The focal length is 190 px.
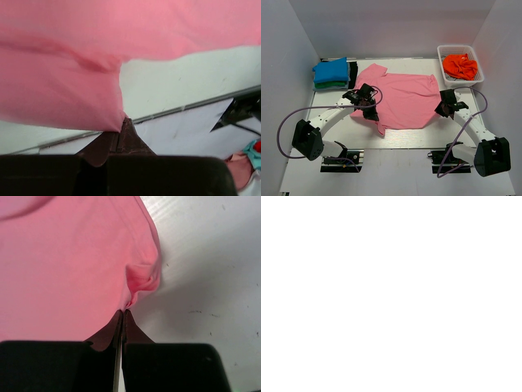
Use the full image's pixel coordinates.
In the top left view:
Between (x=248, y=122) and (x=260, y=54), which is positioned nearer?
(x=260, y=54)

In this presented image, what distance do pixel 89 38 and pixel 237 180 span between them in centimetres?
79.0

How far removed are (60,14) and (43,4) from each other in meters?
0.016

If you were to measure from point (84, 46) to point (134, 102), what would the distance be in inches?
4.83

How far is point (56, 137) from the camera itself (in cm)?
28.1

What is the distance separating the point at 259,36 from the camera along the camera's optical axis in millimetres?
308

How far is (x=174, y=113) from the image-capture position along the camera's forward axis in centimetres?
35.8

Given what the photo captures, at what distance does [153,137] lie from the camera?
1.264 ft

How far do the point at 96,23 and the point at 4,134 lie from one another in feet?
0.588

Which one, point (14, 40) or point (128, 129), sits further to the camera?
point (14, 40)

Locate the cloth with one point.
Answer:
(49,94)

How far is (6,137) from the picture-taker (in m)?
0.244

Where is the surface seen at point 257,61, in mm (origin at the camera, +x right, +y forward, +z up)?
(240, 364, 69)

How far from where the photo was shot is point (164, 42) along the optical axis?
0.244m

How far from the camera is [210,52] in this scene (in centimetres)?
29.5

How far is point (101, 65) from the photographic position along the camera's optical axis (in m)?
0.231

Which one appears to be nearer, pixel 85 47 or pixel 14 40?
pixel 14 40

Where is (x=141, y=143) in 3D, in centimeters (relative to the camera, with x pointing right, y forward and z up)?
(0.6, 9.4, -2.2)
